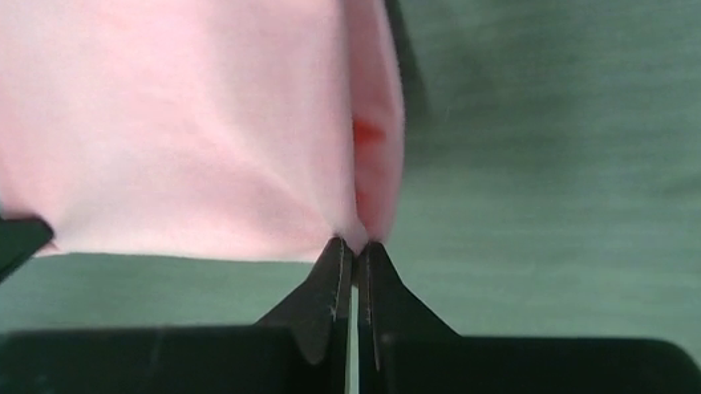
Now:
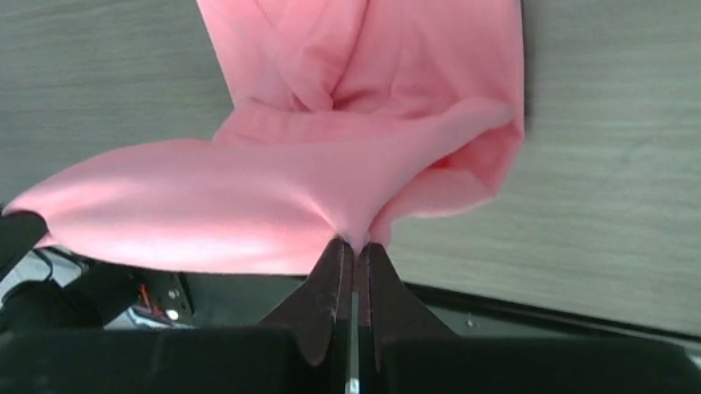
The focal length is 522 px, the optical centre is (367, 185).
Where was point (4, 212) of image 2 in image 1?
moved
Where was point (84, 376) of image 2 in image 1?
on the gripper
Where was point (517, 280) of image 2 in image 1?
out of view
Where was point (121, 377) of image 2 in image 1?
on the gripper
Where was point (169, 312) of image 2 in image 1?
out of view
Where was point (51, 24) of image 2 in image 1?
out of view
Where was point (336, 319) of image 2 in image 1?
on the gripper
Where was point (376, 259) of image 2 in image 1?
on the gripper
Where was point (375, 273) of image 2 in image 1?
on the gripper
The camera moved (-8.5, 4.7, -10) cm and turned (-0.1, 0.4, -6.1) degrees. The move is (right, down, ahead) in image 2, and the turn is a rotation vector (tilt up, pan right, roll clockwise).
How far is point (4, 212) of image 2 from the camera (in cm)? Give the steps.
In image 1: it moved, so can't triangulate
Estimated depth ≈ 26.1 cm
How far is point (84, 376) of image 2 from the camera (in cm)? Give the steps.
In image 1: it moves with the camera, so can't triangulate
Estimated depth ≈ 3.3 cm
